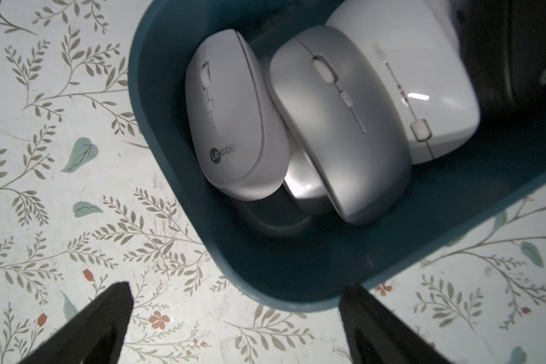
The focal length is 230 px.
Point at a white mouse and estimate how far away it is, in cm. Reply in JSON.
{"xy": [235, 120], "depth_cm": 12.2}
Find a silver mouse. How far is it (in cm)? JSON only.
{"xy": [328, 92], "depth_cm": 11.8}
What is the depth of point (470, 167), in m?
0.13
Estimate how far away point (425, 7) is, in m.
0.12
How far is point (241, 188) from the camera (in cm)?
13.1
